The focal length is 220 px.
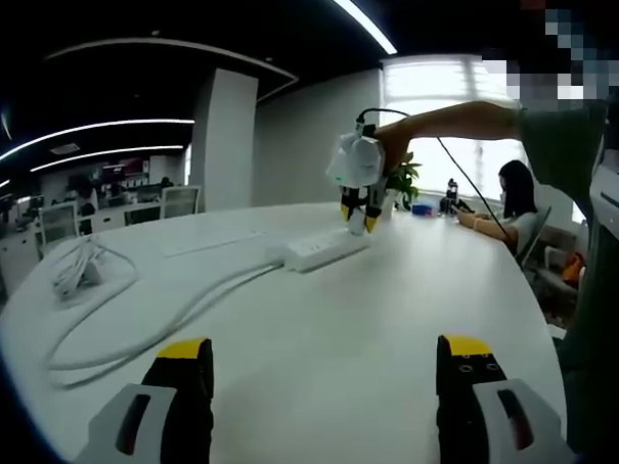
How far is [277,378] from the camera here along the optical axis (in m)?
0.121

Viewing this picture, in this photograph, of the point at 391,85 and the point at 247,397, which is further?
the point at 391,85

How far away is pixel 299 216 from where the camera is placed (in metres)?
0.839

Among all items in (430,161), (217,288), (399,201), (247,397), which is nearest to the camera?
(247,397)

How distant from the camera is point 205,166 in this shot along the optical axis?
258.7 cm

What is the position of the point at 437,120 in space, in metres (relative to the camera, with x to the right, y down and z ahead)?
(0.194, -0.176, 0.259)

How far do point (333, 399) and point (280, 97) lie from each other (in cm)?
392.8

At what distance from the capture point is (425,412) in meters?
0.082

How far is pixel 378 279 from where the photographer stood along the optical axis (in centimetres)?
27.9

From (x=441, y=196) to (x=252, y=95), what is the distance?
2894 mm

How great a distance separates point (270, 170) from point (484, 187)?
10.319 feet

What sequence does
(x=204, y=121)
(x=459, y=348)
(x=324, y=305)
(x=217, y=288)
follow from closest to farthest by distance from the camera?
(x=459, y=348) → (x=324, y=305) → (x=217, y=288) → (x=204, y=121)

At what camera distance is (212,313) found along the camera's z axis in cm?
19.2

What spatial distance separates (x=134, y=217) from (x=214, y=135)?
59.03 inches

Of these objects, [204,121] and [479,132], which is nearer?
[479,132]

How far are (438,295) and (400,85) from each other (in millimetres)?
2721

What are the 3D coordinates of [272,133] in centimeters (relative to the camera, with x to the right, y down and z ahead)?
(-63.8, -168.4, 339.9)

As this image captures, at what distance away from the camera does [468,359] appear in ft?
0.208

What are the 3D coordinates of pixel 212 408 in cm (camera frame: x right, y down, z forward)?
(-6.0, 10.4, 8.8)

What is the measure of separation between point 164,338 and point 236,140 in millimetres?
3162

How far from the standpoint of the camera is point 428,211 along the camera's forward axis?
104.9cm

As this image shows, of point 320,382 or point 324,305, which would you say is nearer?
point 320,382

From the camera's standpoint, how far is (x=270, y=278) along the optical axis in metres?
0.281
